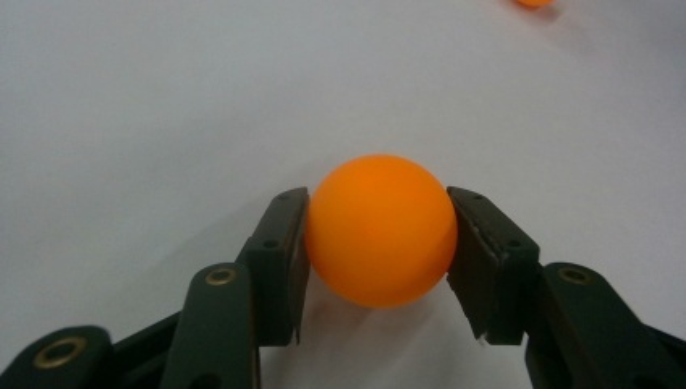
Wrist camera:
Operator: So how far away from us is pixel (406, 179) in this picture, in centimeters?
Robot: 8.4 cm or so.
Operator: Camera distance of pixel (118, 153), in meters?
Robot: It's roughly 0.128 m from the lens.
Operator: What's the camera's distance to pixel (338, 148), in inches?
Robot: It's roughly 5.8 in from the lens.
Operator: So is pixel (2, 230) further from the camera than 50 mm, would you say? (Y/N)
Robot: Y
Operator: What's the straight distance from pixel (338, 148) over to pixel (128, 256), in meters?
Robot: About 0.085 m.
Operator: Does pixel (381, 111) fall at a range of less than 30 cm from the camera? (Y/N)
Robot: Y
